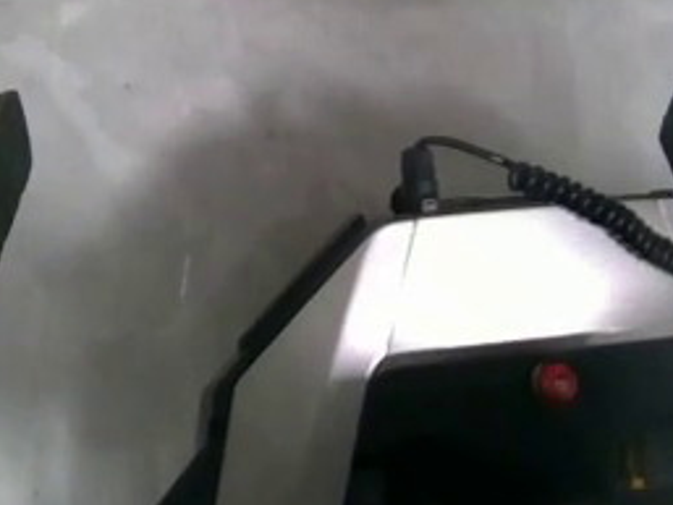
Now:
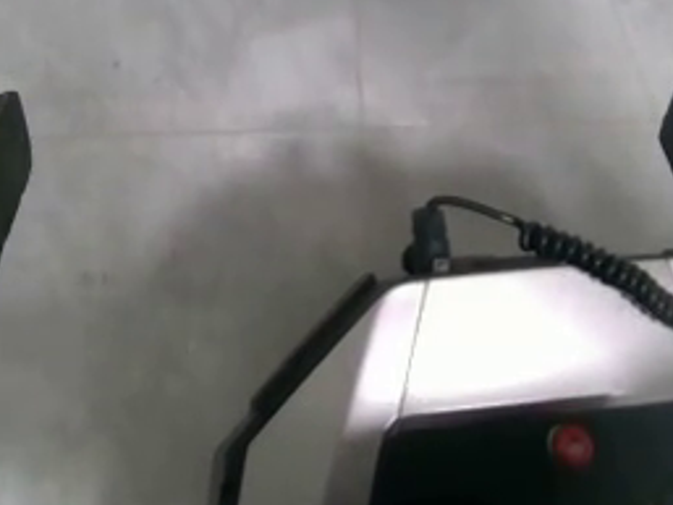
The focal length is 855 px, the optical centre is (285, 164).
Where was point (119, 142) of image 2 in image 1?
[298, 3]
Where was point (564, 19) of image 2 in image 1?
out of view
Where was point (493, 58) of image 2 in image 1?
out of view
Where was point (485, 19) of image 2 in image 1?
out of view
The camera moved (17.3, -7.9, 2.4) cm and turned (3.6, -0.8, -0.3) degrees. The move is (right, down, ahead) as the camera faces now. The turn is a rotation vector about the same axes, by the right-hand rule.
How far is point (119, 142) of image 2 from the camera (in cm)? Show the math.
Match in image 1: (298, 3)
Lens distortion: small
With the camera's turn undone = (298, 3) rotated by (-3.6, 0.8, 0.3) degrees = (310, 58)
Shift in x = 310 − 119 = 191 px
Pixels from centre = 310 − 285 = 25 px
Depth = (focal length × move right − pixels from centre × move ahead) / shift = (855 × 17.3 − 25 × 2.4) / 191 = (14791.5 − 60) / 191 = 14731.5 / 191 = 77.1 cm
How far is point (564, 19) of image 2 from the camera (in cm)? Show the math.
Match in image 1: out of view, so can't triangulate
Depth by eye ≈ 84.4 cm
